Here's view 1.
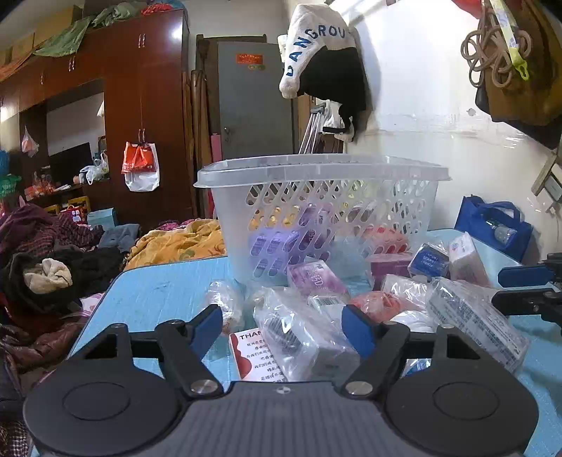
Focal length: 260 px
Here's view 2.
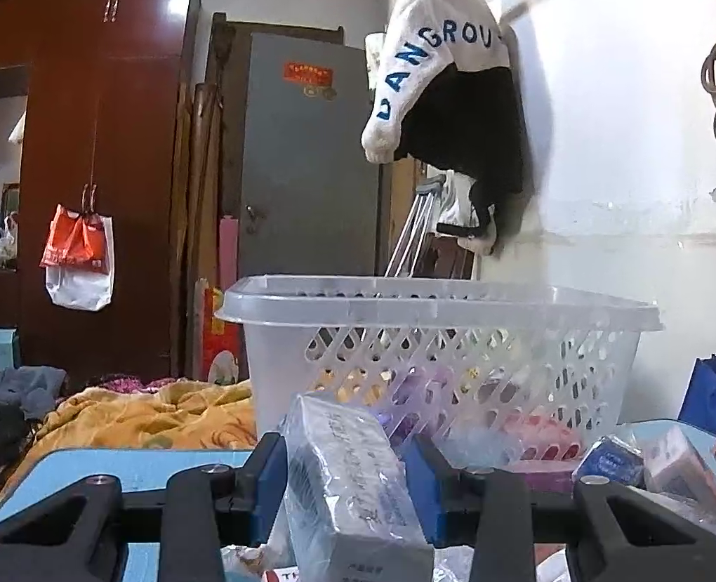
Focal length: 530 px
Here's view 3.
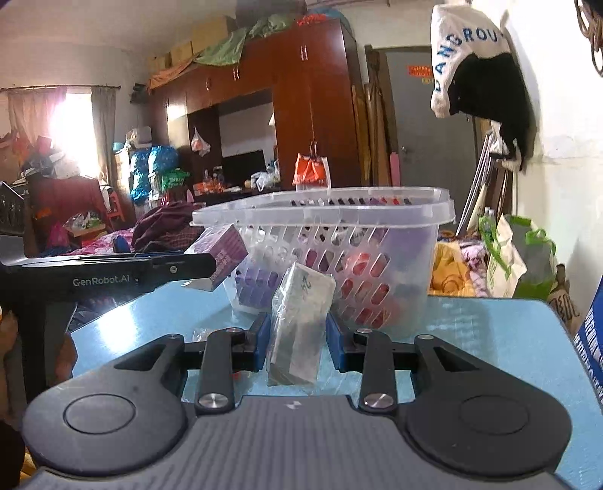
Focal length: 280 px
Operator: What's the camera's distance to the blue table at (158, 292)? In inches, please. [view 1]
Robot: 11.2
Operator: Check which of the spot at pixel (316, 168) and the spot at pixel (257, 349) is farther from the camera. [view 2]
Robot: spot at pixel (316, 168)
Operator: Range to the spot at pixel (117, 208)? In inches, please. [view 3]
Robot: 121.9
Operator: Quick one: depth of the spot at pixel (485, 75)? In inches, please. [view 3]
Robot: 33.0
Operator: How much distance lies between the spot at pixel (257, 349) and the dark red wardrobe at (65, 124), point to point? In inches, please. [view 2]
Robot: 95.8
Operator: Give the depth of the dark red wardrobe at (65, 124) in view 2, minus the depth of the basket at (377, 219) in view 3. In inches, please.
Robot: 76.2
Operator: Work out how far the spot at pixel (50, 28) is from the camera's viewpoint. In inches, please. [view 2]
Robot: 80.7
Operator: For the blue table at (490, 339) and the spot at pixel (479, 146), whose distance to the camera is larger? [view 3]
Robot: spot at pixel (479, 146)
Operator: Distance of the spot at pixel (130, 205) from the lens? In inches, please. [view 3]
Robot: 124.7
